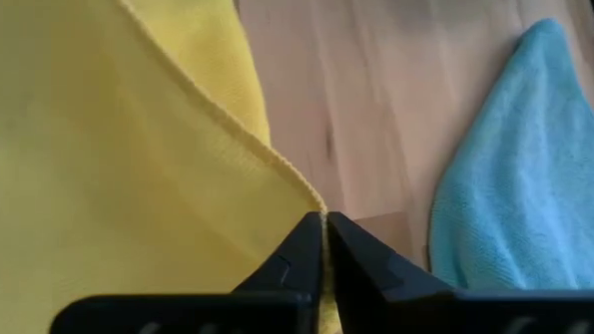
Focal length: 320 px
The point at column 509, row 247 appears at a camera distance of 17 cm.
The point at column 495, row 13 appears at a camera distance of 25 cm.
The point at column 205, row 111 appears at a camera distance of 14 cm.
